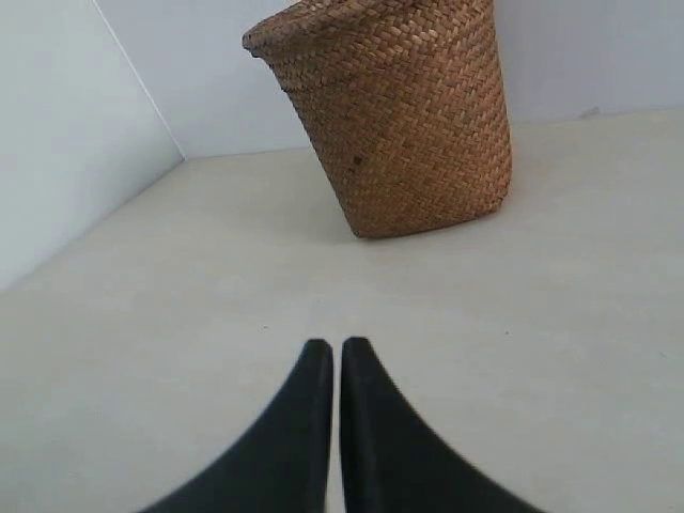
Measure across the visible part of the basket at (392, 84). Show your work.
Physical size ≈ 19.8 cm
Edge pixels: (303, 124), (504, 98)
Size in pixels = √((504 - 303)² + (124 - 98)²) = 203 px
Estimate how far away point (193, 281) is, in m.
0.67
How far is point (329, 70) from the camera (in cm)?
45.3
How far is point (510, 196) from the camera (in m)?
0.56
